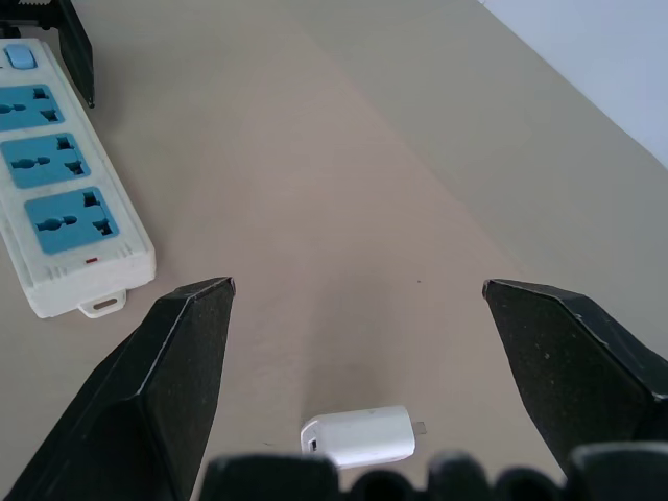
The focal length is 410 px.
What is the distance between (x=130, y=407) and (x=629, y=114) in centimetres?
62.1

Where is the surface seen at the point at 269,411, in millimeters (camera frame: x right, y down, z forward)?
(-31, 86, 217)

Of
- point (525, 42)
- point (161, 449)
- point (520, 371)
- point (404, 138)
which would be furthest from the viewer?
point (525, 42)

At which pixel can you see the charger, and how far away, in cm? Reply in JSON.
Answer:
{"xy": [357, 435], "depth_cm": 19.7}

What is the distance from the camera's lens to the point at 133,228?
21.3cm

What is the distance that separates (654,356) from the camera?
6.3 cm

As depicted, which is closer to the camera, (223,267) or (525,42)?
(223,267)

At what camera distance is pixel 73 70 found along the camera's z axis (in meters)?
0.269

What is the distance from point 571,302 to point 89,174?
0.233m

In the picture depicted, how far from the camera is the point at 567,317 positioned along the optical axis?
7.1 centimetres

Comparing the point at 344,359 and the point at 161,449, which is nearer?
the point at 161,449

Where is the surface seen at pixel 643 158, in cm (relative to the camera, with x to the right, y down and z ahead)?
(40.3, -11.8, 52.0)

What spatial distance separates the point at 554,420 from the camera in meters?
0.076

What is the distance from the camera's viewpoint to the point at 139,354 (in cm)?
6.3

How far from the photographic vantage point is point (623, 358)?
61mm

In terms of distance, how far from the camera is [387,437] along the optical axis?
202 millimetres

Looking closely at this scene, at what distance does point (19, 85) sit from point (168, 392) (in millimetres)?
263

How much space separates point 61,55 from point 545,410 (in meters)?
0.368
